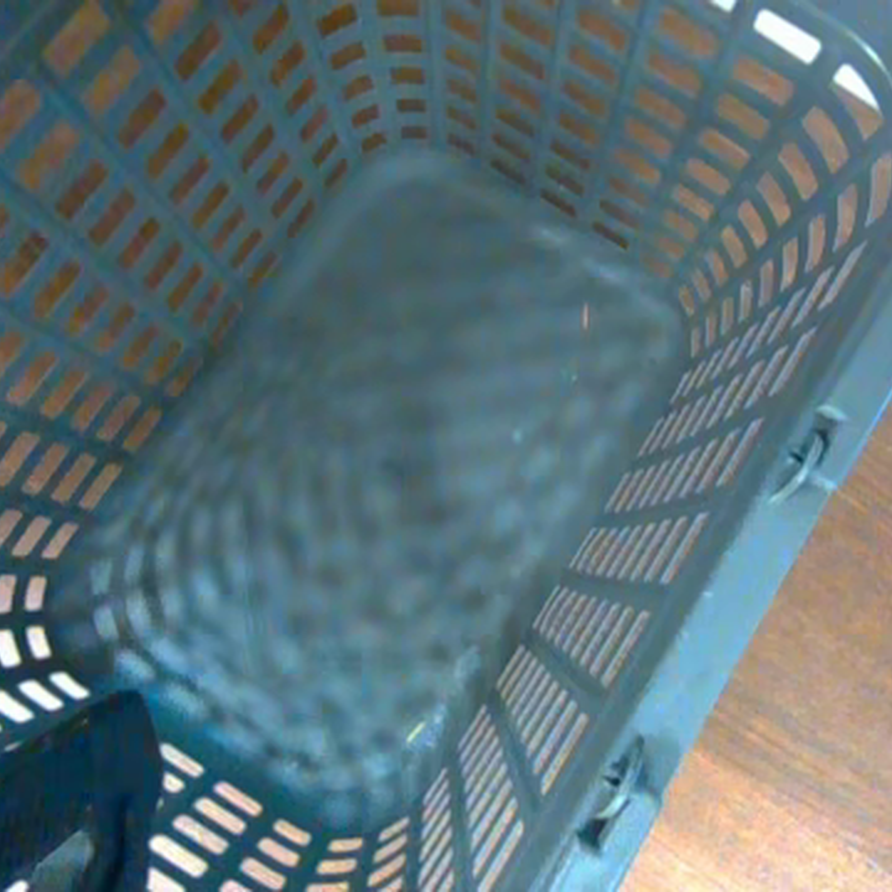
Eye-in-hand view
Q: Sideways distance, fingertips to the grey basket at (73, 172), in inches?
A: 7.2 inches to the left
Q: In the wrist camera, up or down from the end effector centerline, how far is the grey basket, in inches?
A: 1.3 inches up
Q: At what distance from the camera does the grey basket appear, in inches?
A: 11.7 inches
